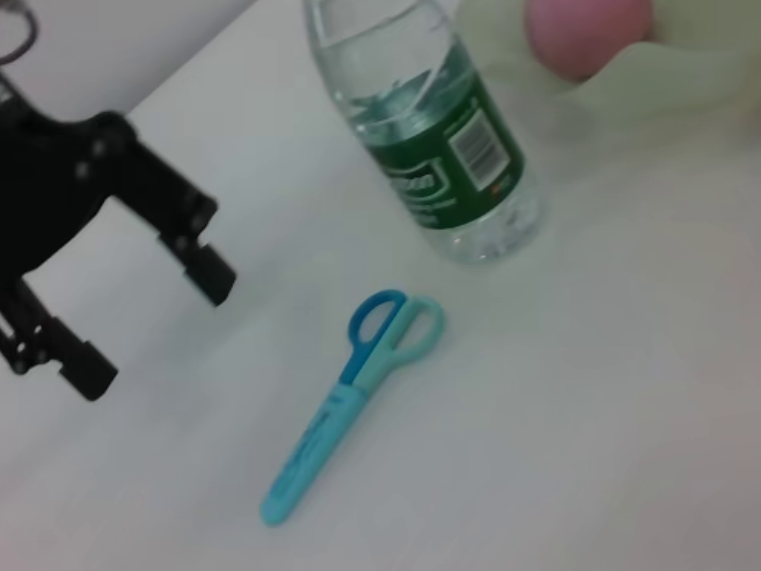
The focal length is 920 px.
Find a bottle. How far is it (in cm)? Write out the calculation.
Location: (398, 74)
Opposite edges: (338, 111), (459, 41)
Span in the image = √((459 − 338)² + (111 − 41)²) = 140 px
True span ≈ 5.7 cm
Distance = focal length × true span ÷ span in the image = 920 × 5.7 ÷ 140 = 37.5 cm
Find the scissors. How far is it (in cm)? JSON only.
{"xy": [375, 357], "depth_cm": 41.9}
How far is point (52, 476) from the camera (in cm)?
50.5
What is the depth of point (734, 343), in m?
0.334
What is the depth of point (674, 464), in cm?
31.3
